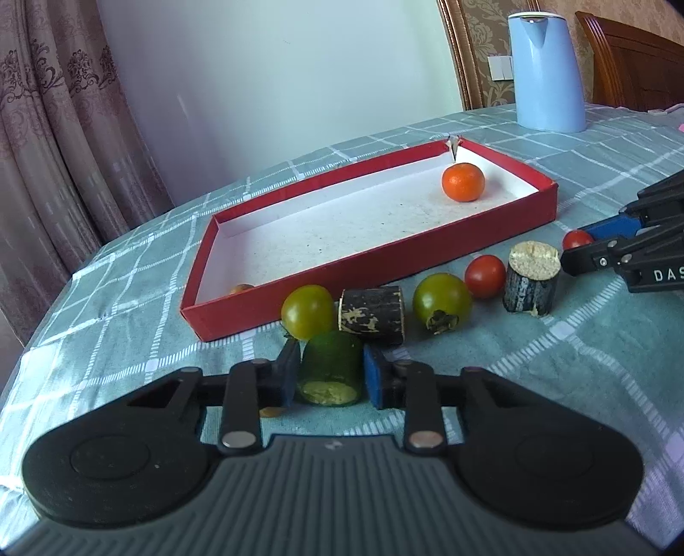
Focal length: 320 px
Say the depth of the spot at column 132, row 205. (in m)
1.022 m
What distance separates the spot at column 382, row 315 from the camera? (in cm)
16.6 cm
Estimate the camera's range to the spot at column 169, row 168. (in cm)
114.9 cm
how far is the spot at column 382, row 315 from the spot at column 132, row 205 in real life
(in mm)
1199 mm
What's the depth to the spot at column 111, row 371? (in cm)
22.3 cm
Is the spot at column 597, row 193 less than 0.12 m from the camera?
No
